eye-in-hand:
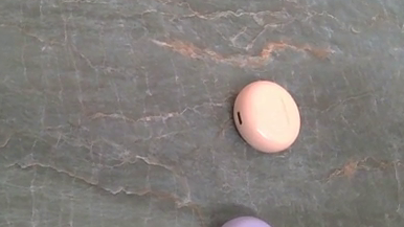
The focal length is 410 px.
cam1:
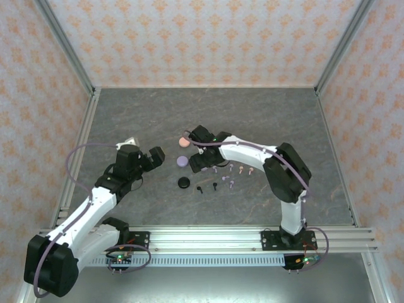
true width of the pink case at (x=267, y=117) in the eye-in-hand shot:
5.0 cm.
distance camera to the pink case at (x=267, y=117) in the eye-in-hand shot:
26.6 cm.
